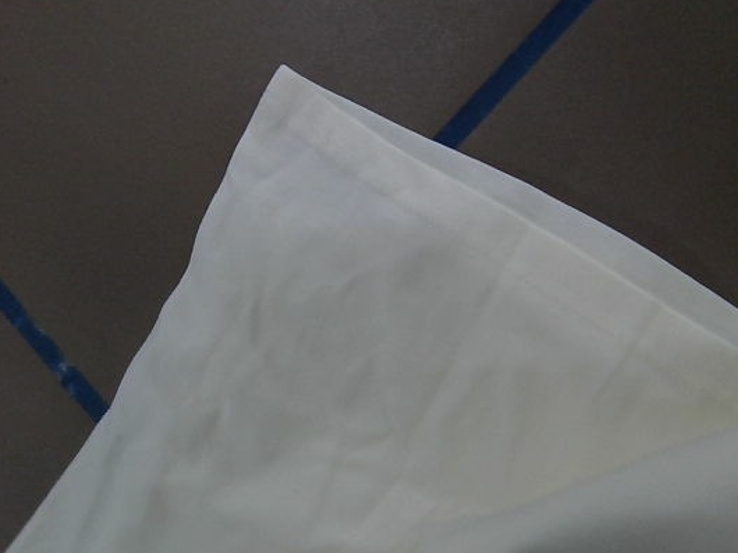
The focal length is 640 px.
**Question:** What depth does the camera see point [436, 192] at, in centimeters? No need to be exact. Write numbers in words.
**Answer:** twenty-five centimetres

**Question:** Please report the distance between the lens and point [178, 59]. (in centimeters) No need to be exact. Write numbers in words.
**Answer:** twenty-nine centimetres

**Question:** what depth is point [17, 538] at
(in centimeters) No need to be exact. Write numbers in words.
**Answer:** twenty-eight centimetres

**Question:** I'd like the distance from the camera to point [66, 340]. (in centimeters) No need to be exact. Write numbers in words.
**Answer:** twenty-nine centimetres

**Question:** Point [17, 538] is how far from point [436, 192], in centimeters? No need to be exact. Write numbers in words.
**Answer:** twenty-four centimetres

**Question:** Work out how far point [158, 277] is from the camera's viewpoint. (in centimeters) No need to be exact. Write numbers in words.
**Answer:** twenty-eight centimetres

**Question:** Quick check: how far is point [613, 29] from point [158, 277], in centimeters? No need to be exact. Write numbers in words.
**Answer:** twenty-one centimetres

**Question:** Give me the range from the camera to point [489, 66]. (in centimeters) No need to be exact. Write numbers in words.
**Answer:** twenty-six centimetres

